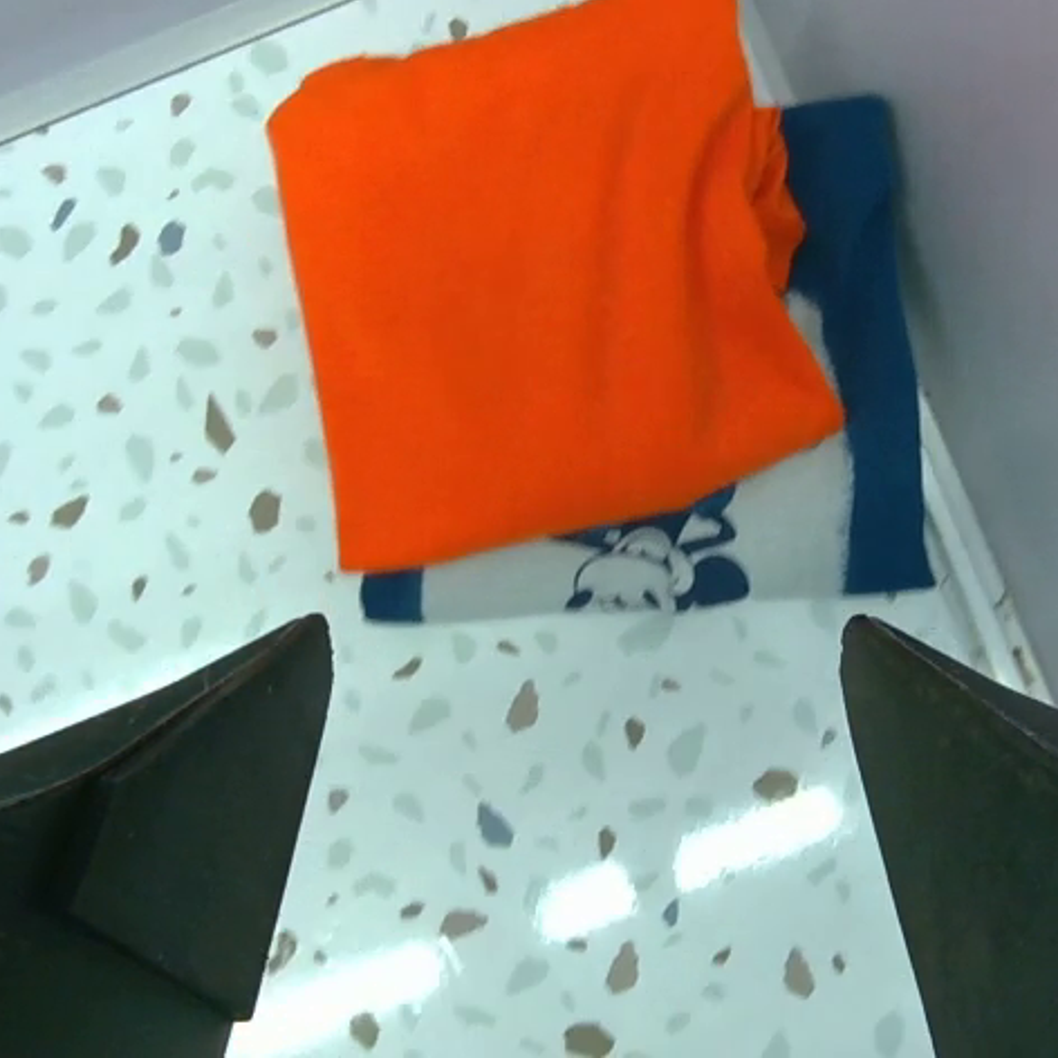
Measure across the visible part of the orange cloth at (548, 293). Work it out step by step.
Actual span ≈ 19.6 cm
Edges: (490, 34), (600, 524)
Span in the image = √((600 − 490)² + (524 − 34)²) = 502 px
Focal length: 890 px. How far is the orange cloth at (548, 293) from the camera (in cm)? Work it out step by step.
Depth = focal length × actual span ÷ span in the image = 890 × 19.6 ÷ 502 = 34.7 cm
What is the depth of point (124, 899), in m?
0.084
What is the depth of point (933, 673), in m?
0.113
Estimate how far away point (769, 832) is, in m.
0.379
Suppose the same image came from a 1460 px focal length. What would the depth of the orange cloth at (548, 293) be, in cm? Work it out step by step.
Depth = focal length × actual span ÷ span in the image = 1460 × 19.6 ÷ 502 = 57.0 cm
